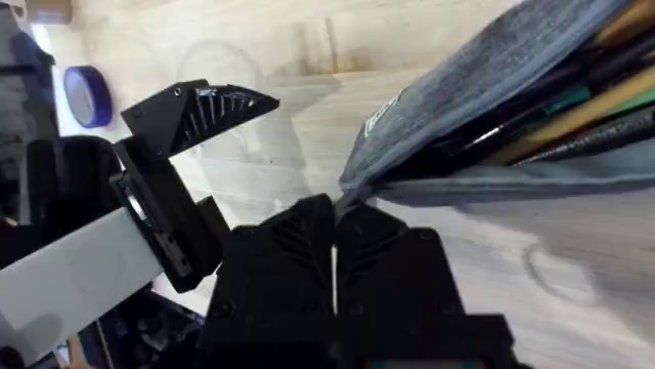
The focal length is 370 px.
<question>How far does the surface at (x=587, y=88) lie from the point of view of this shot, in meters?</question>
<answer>~0.217 m</answer>
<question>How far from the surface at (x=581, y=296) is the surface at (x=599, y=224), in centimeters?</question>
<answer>~5.6 cm</answer>
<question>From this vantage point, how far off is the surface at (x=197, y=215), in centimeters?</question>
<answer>~29.7 cm</answer>
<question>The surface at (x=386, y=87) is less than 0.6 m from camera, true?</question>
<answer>yes</answer>
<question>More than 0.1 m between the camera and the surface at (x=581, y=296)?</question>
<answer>yes</answer>
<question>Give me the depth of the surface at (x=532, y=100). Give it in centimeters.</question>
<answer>~22.2 cm</answer>
